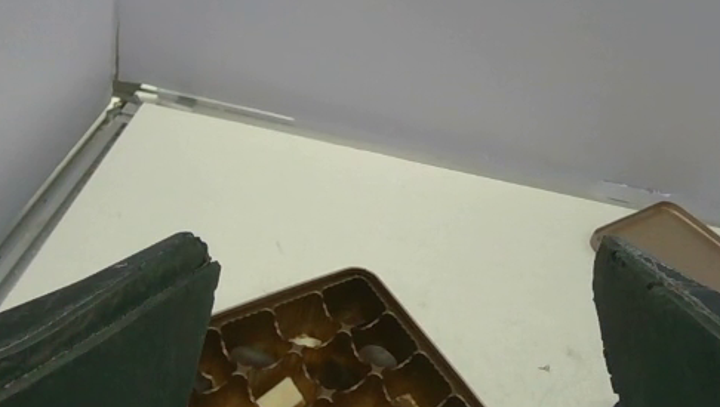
Query: Q: distance between the spot at pixel x=28, y=157 and the spot at pixel x=187, y=46, in centimeters?
Result: About 22.5 cm, straight-line.
Query: Which is nearer to us in this shot, the spot at pixel x=85, y=73 or the spot at pixel x=631, y=313?
Result: the spot at pixel x=631, y=313
Query: The spot at pixel x=187, y=46 farther than the spot at pixel x=28, y=157 by, in centimeters?
Result: Something like 14.2 cm.
Query: Depth to the spot at pixel x=202, y=64, please. In centimeters, please.
Result: 76.9 cm, roughly.
Query: I'd like the distance from the camera to the spot at pixel x=307, y=24. In centimeters, please.
Result: Estimated at 72.7 cm.
Query: From the camera, how far is the spot at pixel x=402, y=150, in centimeters?
Result: Looks like 79.8 cm.
